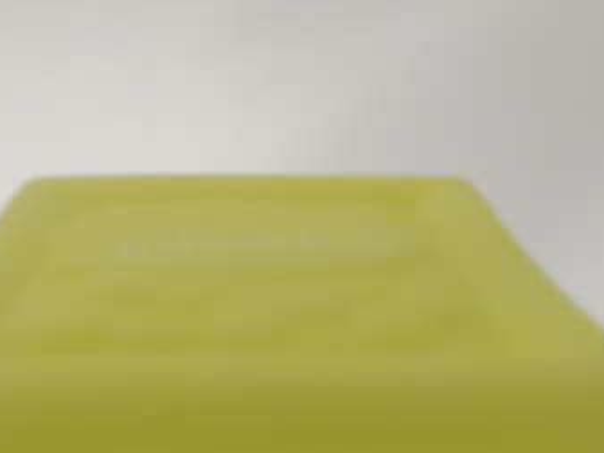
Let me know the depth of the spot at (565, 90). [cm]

35

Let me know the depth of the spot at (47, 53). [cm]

34

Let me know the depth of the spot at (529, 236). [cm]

37

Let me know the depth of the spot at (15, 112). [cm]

35

